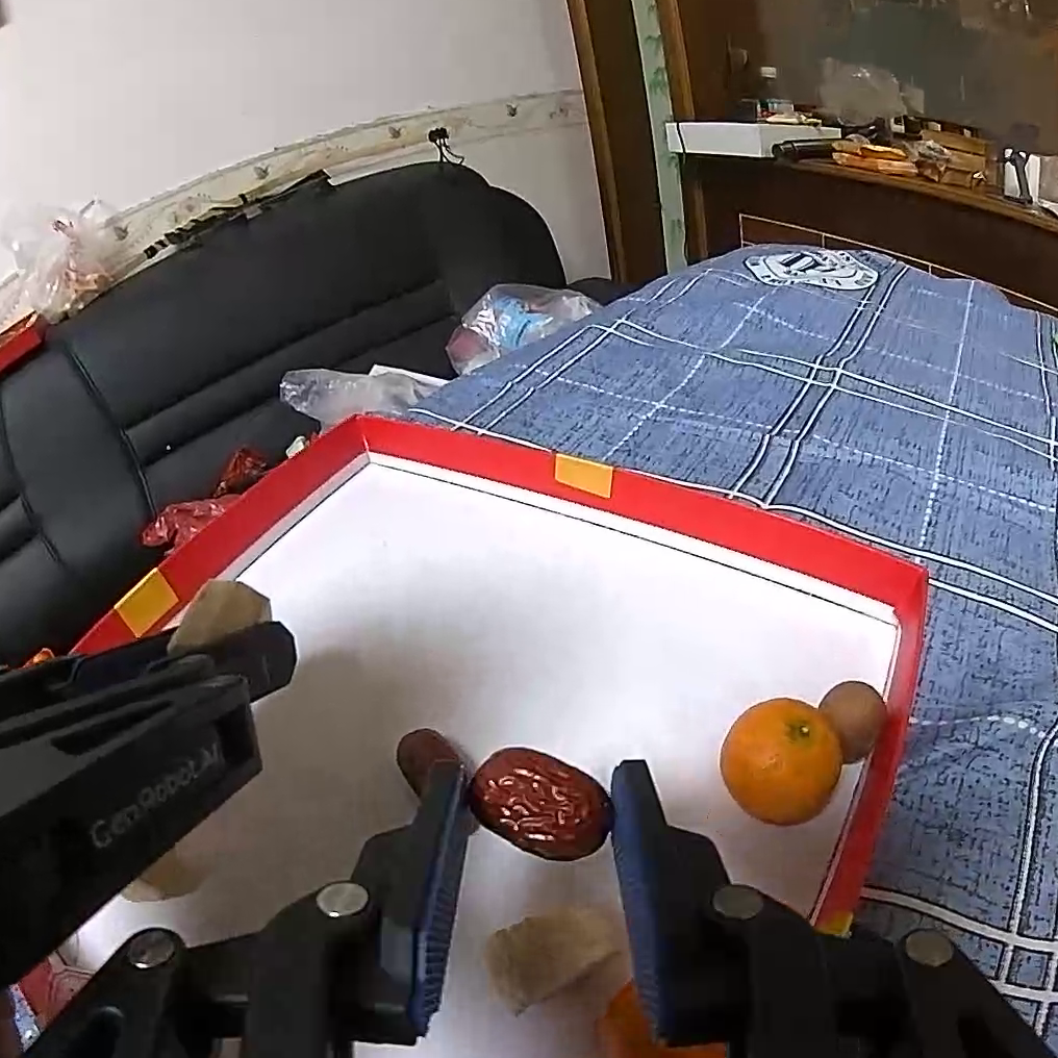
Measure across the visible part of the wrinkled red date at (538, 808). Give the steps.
Physical span: about 1.7 cm
Endpoints: (519, 847), (561, 762)
Apparent span = sqrt((561 - 519)^2 + (847 - 762)^2) = 95 px
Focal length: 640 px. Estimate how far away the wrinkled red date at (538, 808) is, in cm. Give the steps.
Distance from the camera = focal length * physical span / apparent span = 640 * 1.7 / 95 = 11.5 cm
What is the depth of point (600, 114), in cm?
93.7
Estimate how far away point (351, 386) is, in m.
0.748
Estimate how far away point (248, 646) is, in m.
0.143
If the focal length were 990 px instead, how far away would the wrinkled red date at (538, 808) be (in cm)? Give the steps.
Distance from the camera = focal length * physical span / apparent span = 990 * 1.7 / 95 = 17.7 cm
